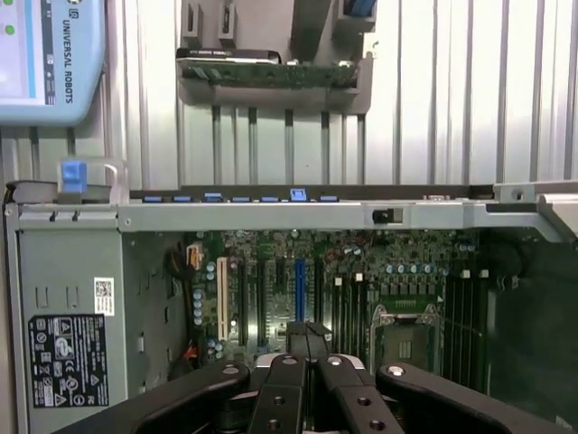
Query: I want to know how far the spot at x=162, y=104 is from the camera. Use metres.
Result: 0.387 metres.
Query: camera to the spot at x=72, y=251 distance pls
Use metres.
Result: 0.230 metres.
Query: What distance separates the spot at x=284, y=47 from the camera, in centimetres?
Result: 38.0 centimetres.
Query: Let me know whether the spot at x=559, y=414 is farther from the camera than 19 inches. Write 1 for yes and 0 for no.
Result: 0
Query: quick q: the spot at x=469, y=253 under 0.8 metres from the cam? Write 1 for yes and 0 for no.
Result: 1
